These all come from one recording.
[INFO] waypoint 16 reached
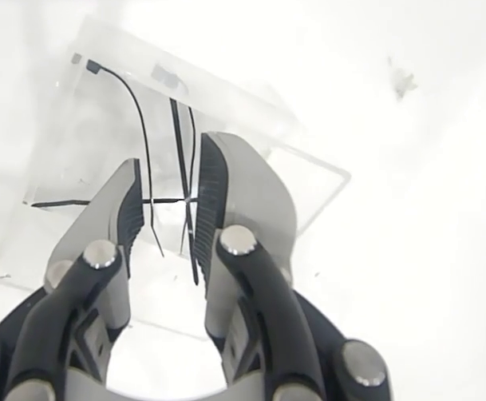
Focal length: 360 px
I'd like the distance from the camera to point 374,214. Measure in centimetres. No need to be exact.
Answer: 19
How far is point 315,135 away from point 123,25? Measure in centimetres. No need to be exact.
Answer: 9
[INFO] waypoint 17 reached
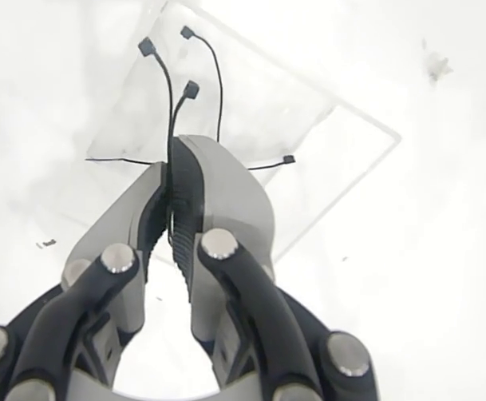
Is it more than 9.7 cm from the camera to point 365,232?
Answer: yes
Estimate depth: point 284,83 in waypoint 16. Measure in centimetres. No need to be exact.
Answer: 14
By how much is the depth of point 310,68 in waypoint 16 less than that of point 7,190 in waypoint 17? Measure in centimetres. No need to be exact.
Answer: 2
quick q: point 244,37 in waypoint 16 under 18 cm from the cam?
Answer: yes
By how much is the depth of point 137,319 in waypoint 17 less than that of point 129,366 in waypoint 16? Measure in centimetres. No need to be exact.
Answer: 14
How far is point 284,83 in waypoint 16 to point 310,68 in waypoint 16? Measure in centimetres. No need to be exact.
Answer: 1
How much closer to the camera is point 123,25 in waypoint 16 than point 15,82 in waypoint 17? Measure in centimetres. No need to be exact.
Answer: 2
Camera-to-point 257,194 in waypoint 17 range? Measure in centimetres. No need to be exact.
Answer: 11
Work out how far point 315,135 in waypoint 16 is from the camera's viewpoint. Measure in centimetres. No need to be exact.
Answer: 16
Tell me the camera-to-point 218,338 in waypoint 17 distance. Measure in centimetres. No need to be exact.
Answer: 9
